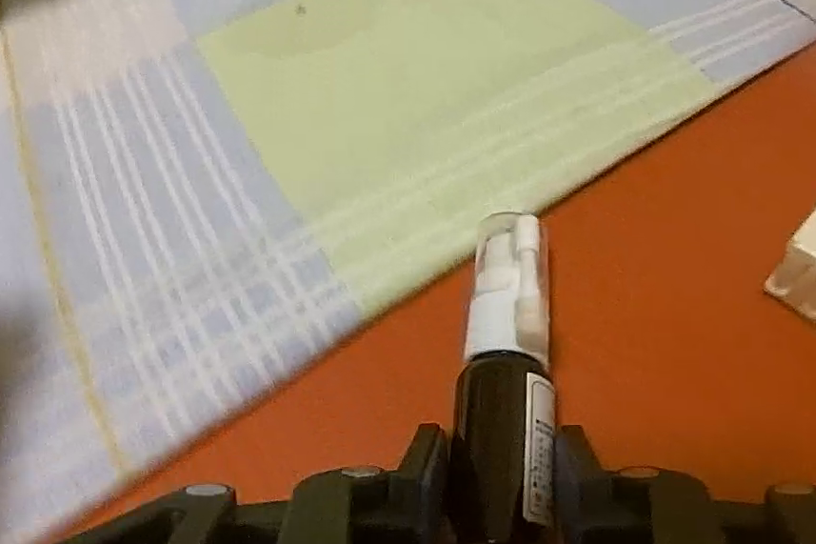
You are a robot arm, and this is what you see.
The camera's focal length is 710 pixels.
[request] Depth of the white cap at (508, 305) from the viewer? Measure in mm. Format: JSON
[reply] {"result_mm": 174}
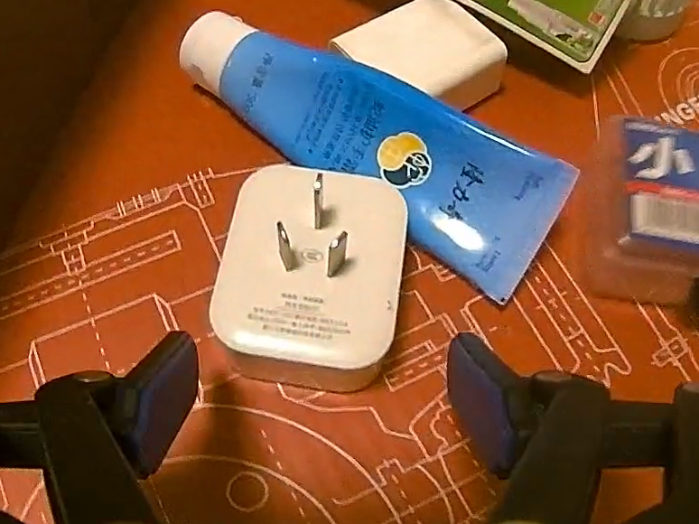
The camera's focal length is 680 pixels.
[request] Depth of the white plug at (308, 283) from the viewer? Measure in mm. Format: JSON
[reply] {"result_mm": 175}
